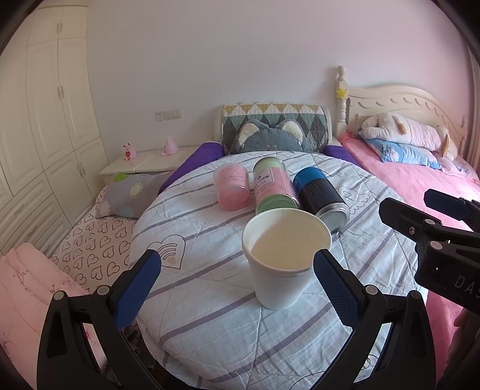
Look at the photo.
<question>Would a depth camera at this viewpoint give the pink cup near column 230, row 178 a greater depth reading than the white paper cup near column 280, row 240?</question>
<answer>yes</answer>
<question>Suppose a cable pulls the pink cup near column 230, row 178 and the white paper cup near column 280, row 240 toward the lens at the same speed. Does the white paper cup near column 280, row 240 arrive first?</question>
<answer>yes</answer>
